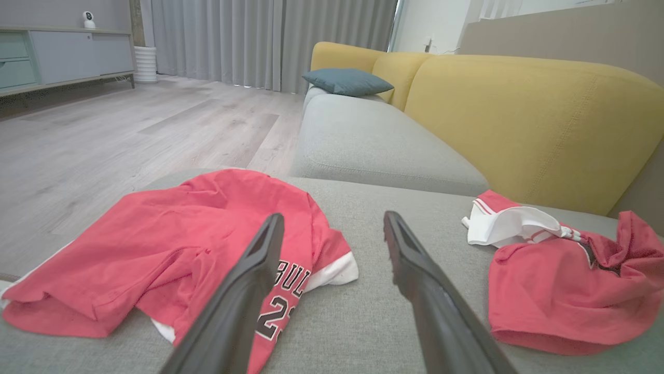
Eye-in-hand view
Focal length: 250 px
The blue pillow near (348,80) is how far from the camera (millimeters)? Depth: 1624 mm.
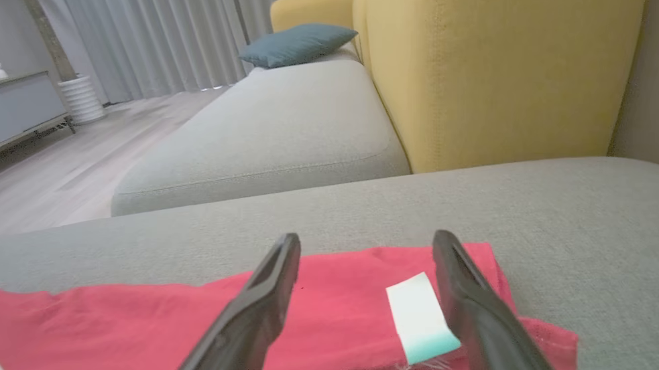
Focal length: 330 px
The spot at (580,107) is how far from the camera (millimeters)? Depth: 452 mm.
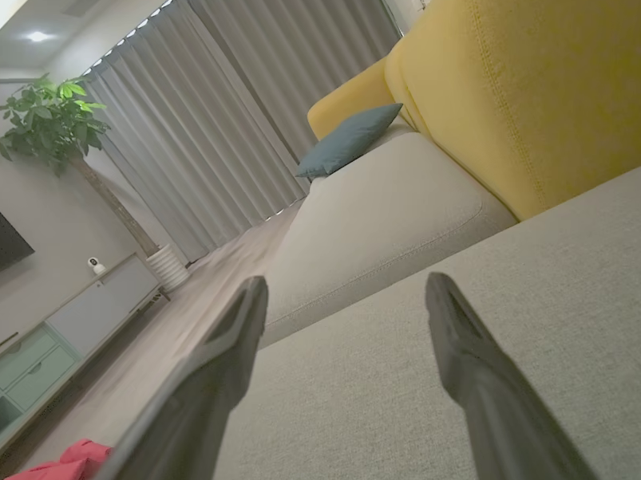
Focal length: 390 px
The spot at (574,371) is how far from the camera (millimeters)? Depth: 233 mm.
